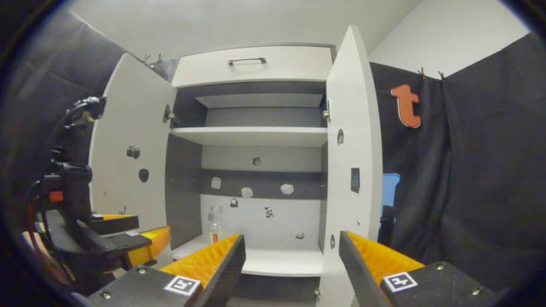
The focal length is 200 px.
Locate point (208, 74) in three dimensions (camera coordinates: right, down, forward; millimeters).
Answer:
(-199, -268, 512)

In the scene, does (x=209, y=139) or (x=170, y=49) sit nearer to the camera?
(x=209, y=139)

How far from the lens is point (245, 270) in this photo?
478 millimetres

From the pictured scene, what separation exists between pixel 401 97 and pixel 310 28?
1.737 meters

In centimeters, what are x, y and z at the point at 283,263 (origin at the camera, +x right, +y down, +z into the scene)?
(2.5, 41.4, 53.7)

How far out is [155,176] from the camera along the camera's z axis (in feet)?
1.449

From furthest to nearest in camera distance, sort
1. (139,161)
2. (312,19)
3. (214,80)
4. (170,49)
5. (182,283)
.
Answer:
(170,49)
(312,19)
(214,80)
(139,161)
(182,283)

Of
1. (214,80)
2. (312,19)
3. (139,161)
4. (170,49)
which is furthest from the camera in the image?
(170,49)

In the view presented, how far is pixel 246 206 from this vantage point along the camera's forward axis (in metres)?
0.727

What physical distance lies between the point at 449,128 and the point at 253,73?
1097 mm

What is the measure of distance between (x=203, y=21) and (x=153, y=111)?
208.6 centimetres

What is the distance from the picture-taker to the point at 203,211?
0.733 metres

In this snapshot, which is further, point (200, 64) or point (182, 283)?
point (200, 64)

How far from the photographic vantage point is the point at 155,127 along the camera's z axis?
17.11 inches

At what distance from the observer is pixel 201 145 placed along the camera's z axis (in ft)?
2.467

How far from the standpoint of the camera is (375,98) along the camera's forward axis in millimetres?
212

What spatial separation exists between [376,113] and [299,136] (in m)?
0.330

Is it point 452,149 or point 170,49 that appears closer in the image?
point 452,149

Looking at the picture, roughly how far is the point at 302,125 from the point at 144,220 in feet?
2.125

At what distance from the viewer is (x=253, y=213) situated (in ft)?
2.367

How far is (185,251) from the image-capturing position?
52.7cm

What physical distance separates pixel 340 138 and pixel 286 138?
0.796 feet

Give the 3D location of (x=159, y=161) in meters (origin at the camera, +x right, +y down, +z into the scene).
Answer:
(-0.314, 0.024, 0.462)
